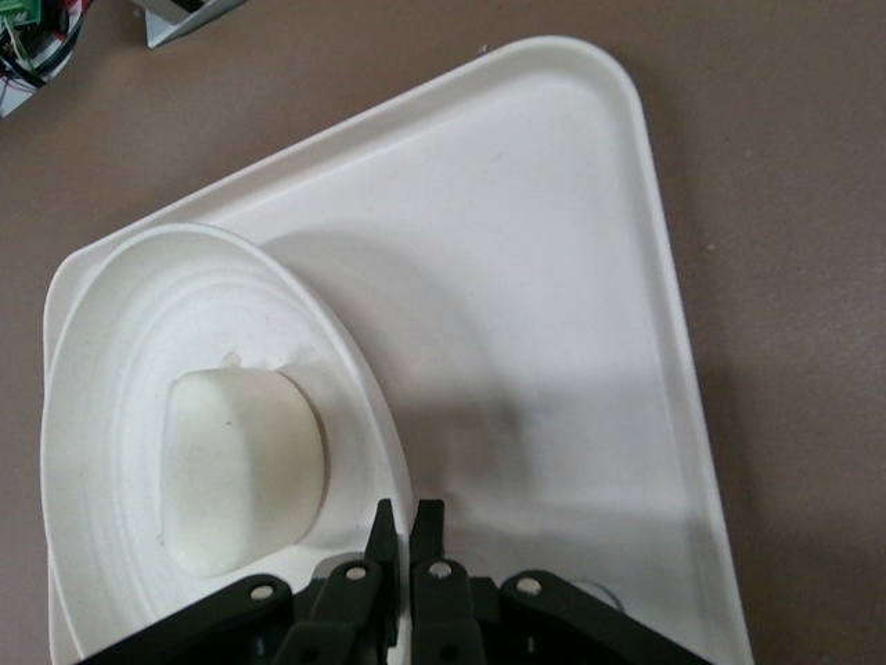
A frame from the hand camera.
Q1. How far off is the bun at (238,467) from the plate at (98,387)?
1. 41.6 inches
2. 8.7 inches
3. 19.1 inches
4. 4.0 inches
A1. 4

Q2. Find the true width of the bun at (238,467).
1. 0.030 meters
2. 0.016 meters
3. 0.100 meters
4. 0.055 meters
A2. 4

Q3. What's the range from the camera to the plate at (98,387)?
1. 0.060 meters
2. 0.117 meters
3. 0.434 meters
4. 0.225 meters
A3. 4

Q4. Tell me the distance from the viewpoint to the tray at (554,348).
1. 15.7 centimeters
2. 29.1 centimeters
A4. 1

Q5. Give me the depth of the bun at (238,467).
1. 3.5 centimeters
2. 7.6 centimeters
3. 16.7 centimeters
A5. 3

